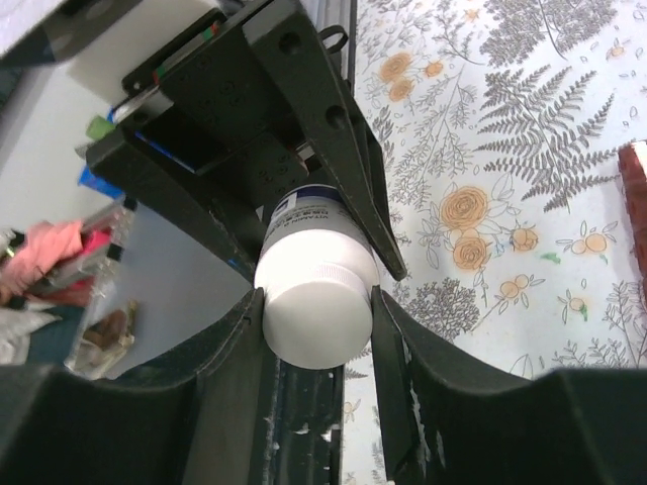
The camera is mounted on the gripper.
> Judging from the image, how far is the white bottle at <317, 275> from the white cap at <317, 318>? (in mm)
The straight-line distance between the white bottle at <317, 275> and the white cap at <317, 318> is 16 mm.
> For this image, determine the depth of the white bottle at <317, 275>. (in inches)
The white bottle at <317, 275> is at a depth of 5.2 in.
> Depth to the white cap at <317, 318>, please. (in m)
The white cap at <317, 318> lies at roughly 0.136 m from the camera.
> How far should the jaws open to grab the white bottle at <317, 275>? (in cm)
The white bottle at <317, 275> is roughly 4.8 cm across.
